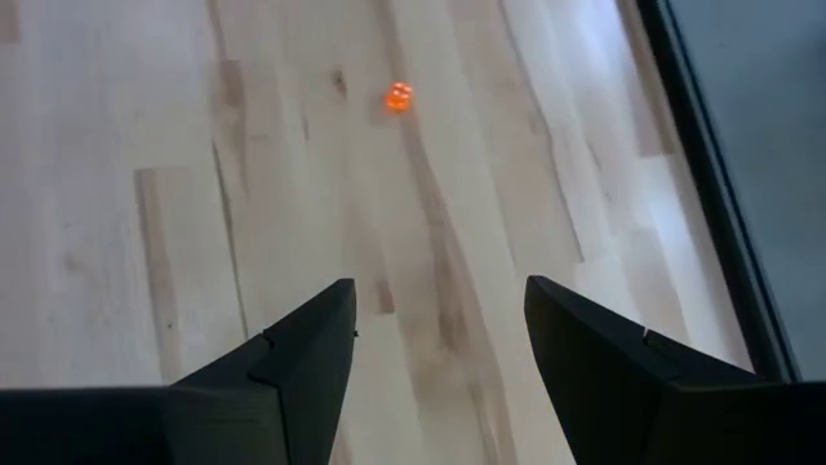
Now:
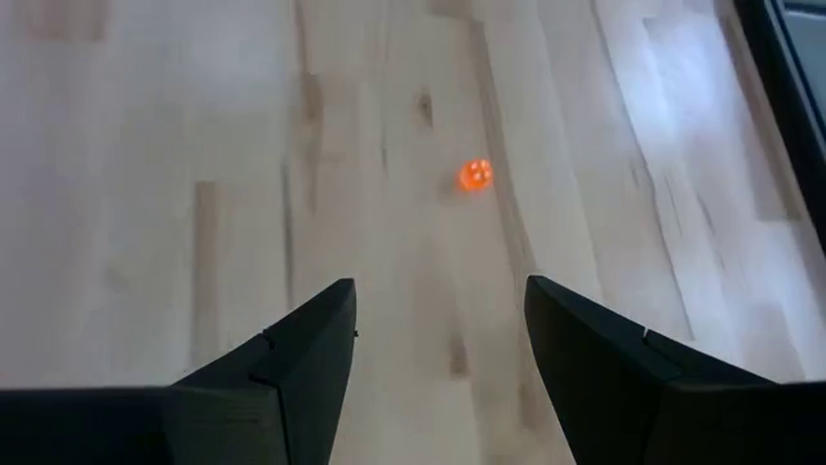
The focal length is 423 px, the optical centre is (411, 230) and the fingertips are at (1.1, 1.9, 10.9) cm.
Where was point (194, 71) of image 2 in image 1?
[114, 66]
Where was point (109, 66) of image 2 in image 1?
[31, 66]
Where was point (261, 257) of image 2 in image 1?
[205, 234]
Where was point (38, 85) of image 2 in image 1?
out of view
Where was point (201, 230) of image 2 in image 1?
[147, 215]
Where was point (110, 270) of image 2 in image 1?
[66, 258]
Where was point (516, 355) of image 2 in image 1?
[434, 288]
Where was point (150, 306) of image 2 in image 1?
[109, 293]
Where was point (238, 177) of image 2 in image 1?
[172, 162]
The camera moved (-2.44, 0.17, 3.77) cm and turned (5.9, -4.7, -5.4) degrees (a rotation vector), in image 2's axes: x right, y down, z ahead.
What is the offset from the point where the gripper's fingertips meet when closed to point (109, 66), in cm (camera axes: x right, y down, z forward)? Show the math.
Match in image 1: (31, 66)
Lens distortion: small
Without the rotation = (31, 66) rotated by (-5.9, 4.7, 5.4) degrees = (114, 93)
Shift in y = 93 − 66 = 27 px
Pixels from centre = 93 − 230 = -137 px
Depth = (focal length × move down − pixels from centre × move ahead) / shift = (423 × 0.17 − (-137) × 3.77) / 27 = (71.91 − (-516.49)) / 27 = 588.4 / 27 = 21.8 cm
Right of the camera ≈ -15.9 cm
Down from the camera ≈ -8.6 cm
Offset = (right, down, depth) − fingertips = (-15.9, -8.6, 21.8) − (1.1, 1.9, 10.9) = (-17.0, -10.5, 10.9) cm
If I closed now, would that point be between the fingertips? no
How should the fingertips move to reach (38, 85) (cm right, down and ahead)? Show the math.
Match in image 1: out of view, so can't triangulate
Depth by eye ≈ 20.8 cm
Right of the camera ≈ -18.7 cm
Down from the camera ≈ -7.2 cm
Offset = (right, down, depth) − fingertips = (-18.7, -7.2, 20.8) − (1.1, 1.9, 10.9) = (-19.8, -9.1, 9.9) cm
If I closed now, would that point be between the fingertips? no
